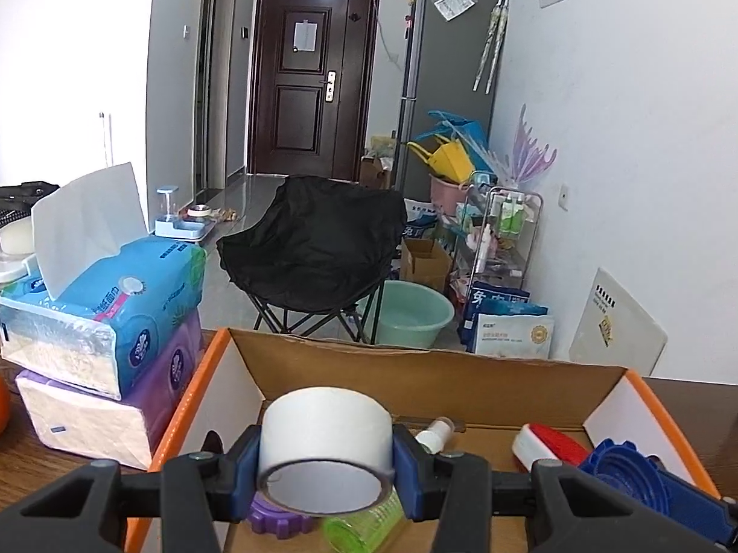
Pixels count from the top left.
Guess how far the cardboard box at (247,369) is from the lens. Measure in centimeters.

32.9 centimeters

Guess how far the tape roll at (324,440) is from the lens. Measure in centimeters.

12.1 centimeters

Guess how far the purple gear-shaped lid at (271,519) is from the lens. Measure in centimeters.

24.2 centimeters

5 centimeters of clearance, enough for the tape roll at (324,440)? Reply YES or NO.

YES

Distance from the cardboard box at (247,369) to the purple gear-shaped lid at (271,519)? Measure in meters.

0.121 meters

